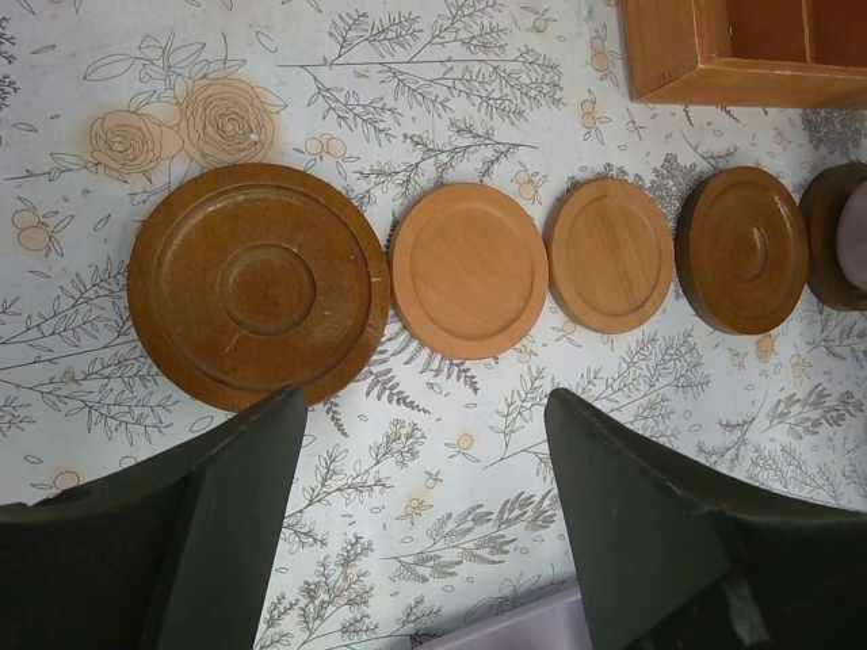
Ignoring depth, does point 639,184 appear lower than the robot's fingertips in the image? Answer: No.
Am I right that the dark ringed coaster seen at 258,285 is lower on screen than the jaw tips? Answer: No.
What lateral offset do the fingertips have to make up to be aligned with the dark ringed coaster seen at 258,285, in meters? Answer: Best guess: 0.074 meters to the left.
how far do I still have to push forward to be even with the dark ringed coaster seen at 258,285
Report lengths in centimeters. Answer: About 8.1 centimeters along the axis.
